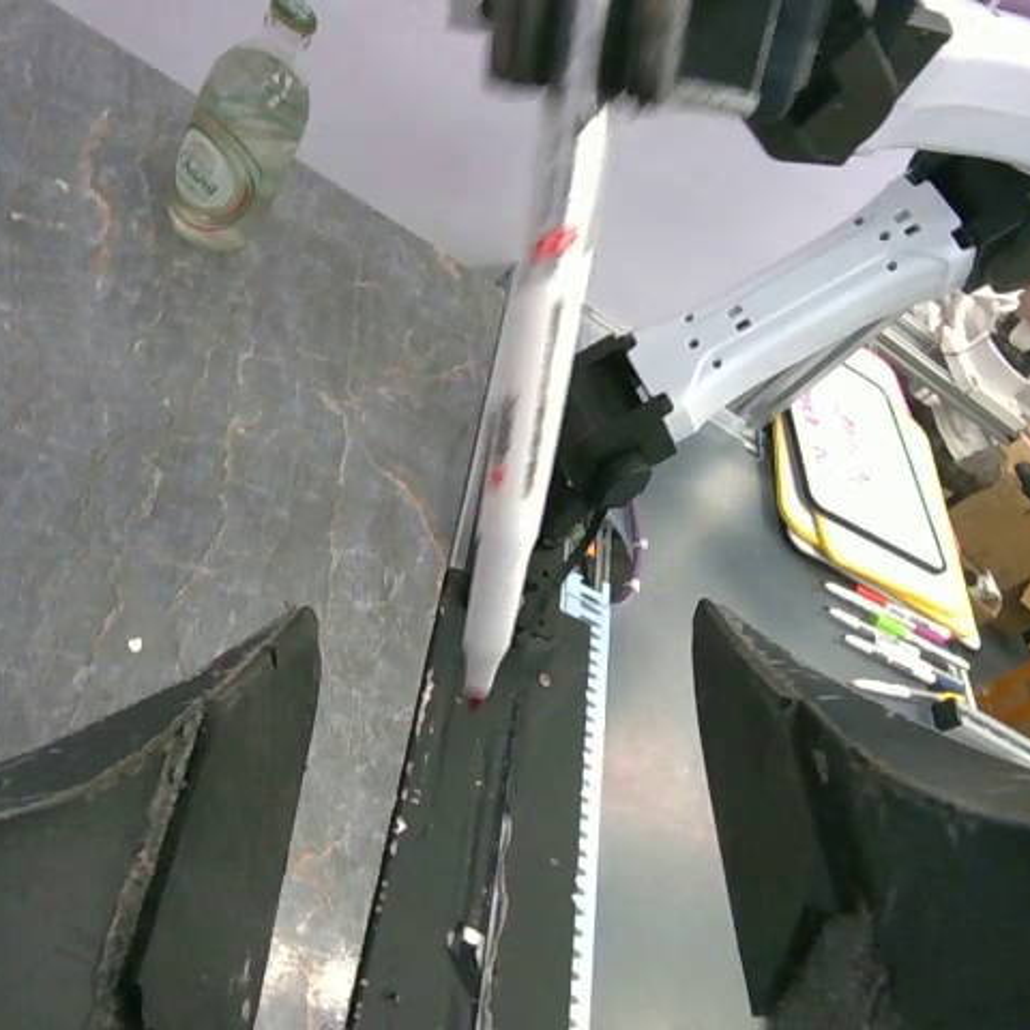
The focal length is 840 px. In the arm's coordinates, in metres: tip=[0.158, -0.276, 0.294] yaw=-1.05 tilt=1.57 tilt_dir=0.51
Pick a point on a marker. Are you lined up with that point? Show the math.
Marker: at (537, 342)
Where the gripper would land if it went straight down: (146, 960)
Gap right in the image ≈ -0.019 m (as if seen from straight overhead; perspective puts the point's pixel right of the landing spot)
Gap up in the image ≈ 0.021 m
Image right, in the arm's axes = (cos(yaw), sin(yaw)) = (cos(-1.05), sin(-1.05)) = (0.498, -0.867)
Image up, in the arm's axes = (-sin(yaw), cos(yaw)) = (0.867, 0.498)
Move = gap right * image right + gap up * image up = -0.019 * (0.498, -0.867) + 0.021 * (0.867, 0.498) = (0.009, 0.027) m
Goal = tip + move = (0.158, -0.276) + (0.009, 0.027) = (0.167, -0.249) m
Length of the move = sqrt(0.009^2 + 0.027^2) = 0.028 m
Lined up (within 0.02 m)? 0.028 >= 0.02, so no
